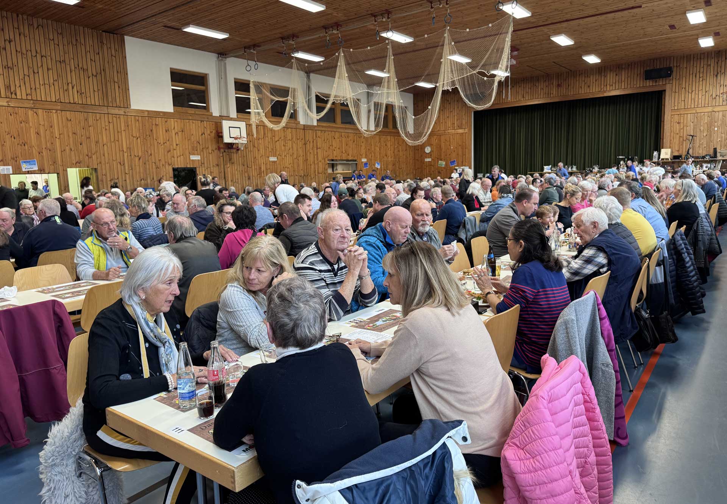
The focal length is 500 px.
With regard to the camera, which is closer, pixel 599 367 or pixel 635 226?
pixel 599 367

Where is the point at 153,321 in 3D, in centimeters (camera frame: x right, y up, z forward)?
(-96, -32, 230)

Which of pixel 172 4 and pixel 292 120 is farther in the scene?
pixel 292 120

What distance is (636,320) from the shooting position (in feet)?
13.5

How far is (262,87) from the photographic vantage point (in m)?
11.8

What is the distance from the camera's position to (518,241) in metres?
2.97

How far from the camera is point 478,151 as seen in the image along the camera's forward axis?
2238 centimetres

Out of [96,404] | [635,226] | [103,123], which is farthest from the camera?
[103,123]

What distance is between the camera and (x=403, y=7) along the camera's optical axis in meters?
11.0

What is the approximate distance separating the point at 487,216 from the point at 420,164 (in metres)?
16.2

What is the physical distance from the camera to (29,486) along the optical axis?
278 cm

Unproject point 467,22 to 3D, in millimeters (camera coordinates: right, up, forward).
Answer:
(2550, 5605, 12227)

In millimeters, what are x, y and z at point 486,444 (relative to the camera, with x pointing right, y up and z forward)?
(477, -743, 1935)

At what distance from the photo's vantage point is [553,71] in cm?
1864

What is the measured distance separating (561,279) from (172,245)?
3.01 m

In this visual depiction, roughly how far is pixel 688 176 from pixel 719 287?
430 centimetres

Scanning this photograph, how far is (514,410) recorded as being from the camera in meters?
2.04

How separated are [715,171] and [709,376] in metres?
10.0

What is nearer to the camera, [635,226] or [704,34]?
[635,226]

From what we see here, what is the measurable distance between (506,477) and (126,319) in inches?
64.3

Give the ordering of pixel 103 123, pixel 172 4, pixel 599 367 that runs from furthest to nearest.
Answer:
pixel 103 123
pixel 172 4
pixel 599 367

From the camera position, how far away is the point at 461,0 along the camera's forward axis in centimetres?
1041

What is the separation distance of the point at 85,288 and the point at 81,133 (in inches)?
386
